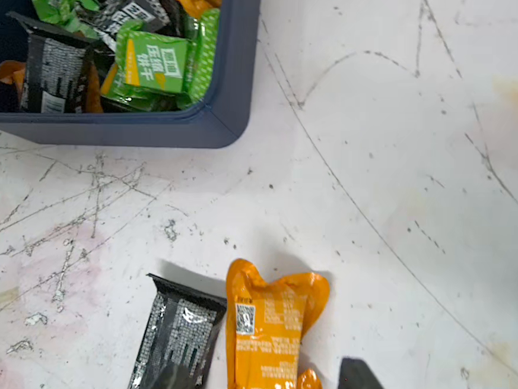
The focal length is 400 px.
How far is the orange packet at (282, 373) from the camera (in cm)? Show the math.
Real size ≈ 4.9 cm
Edges: (227, 368), (317, 377)
Size in the image = √((317 − 227)² + (377 − 368)²) = 90 px
Distance = focal length × real size ÷ size in the image = 400 × 4.9 ÷ 90 = 21.8 cm
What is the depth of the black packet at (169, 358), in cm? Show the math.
Real size ≈ 4.2 cm
Edges: (139, 350), (208, 368)
Size in the image = √((208 − 139)² + (368 − 350)²) = 71 px
Distance = focal length × real size ÷ size in the image = 400 × 4.2 ÷ 71 = 23.7 cm
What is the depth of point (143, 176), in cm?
27.5
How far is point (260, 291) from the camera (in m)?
0.213
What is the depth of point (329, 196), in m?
0.239
